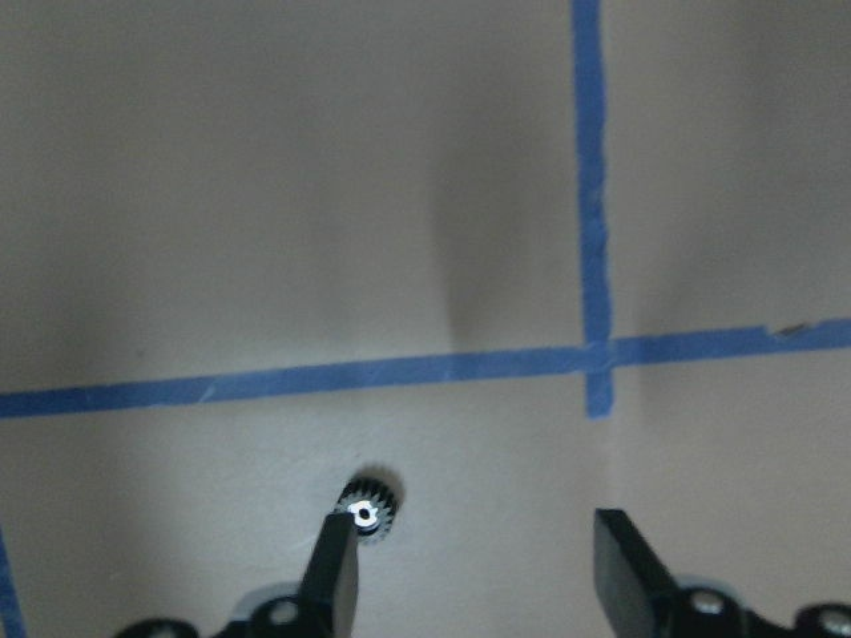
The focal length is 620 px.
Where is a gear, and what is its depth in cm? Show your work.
Location: (367, 499)
Endpoints: (348, 483), (389, 532)
Apparent size = sqrt((389 - 348)**2 + (532 - 483)**2) = 64 px
True size ~ 2.5 cm
Distance = focal length * true size / apparent size = 620 * 2.5 / 64 = 24.2 cm
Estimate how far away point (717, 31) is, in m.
0.19
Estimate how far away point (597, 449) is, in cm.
22.2
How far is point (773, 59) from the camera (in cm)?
19.3
